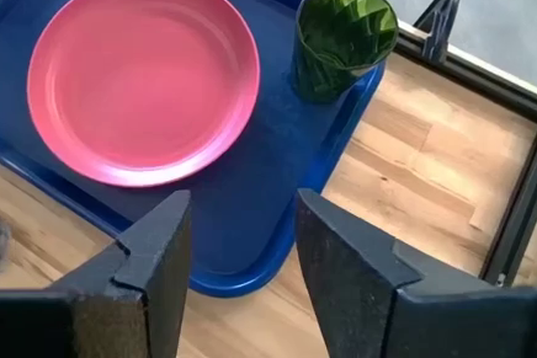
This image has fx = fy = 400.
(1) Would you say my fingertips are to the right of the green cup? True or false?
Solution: False.
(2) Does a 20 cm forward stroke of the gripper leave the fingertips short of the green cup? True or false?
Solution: True.
